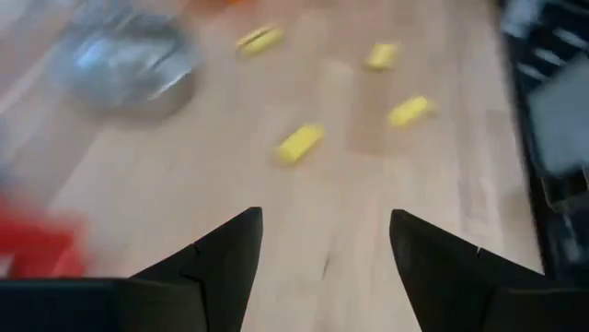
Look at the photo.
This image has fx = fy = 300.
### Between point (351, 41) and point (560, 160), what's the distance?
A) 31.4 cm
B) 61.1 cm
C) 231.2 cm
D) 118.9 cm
A

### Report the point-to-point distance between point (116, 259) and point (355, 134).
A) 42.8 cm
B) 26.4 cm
B

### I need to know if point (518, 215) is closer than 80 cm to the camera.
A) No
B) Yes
B

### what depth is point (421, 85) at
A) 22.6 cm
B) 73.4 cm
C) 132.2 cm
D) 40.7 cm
D

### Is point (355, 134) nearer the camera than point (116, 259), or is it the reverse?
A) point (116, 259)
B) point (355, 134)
A

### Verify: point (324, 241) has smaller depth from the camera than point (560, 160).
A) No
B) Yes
B

